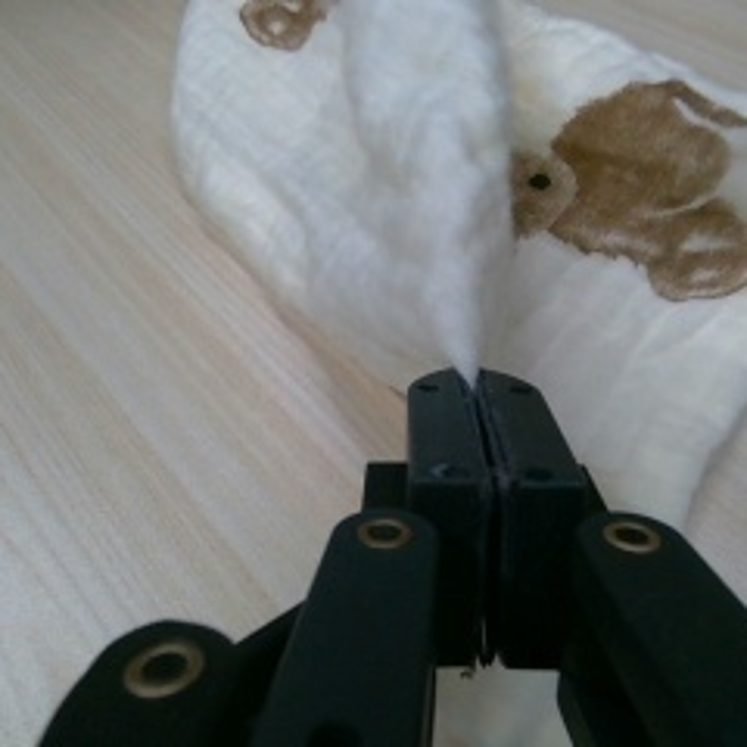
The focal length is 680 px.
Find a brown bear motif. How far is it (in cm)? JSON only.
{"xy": [614, 194], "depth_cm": 16.9}
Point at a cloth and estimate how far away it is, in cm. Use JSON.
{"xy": [496, 194], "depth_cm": 12.7}
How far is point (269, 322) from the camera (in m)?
0.167
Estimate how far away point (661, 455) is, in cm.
14.4
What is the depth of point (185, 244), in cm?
18.1
